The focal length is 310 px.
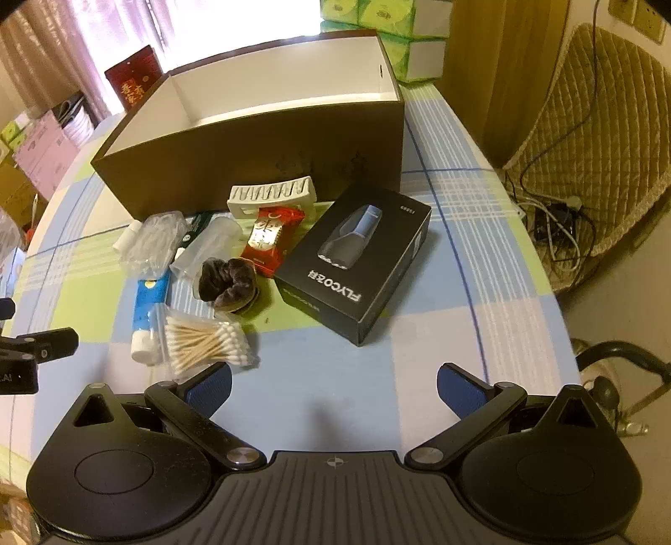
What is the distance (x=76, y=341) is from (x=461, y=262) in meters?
0.322

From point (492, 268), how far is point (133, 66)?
650 millimetres

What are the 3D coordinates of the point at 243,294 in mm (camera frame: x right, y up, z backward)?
(-76, -3, -252)

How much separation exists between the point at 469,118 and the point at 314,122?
72.1 centimetres

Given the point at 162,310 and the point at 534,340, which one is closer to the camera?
the point at 534,340

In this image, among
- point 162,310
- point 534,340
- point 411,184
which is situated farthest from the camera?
point 411,184

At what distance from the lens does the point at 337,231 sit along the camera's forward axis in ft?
0.830

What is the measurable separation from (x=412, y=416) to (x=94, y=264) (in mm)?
429

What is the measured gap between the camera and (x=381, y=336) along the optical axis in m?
0.252

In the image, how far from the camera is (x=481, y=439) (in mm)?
63

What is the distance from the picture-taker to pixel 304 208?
29.5cm

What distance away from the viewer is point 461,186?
1.061ft

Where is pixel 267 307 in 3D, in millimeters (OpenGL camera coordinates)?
(-60, -16, -277)

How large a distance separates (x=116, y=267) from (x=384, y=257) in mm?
331

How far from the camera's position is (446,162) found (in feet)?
1.127

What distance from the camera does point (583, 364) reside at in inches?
10.94

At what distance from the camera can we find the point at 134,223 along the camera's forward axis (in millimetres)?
332

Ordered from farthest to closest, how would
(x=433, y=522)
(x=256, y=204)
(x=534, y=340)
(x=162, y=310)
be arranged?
(x=256, y=204) → (x=162, y=310) → (x=534, y=340) → (x=433, y=522)

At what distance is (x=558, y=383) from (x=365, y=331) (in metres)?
0.176

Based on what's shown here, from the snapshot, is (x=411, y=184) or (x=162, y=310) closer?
(x=162, y=310)

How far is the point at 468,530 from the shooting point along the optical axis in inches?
1.41

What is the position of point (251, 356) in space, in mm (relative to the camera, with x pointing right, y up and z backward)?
(-68, -54, -247)

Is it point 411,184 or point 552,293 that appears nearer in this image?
point 552,293
